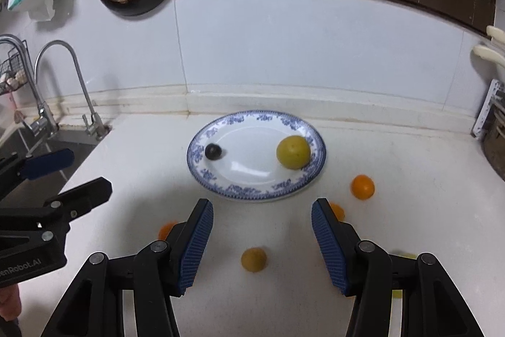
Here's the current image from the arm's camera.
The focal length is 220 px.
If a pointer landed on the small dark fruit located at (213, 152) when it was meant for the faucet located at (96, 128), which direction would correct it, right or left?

left

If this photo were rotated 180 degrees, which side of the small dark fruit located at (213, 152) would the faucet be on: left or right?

right

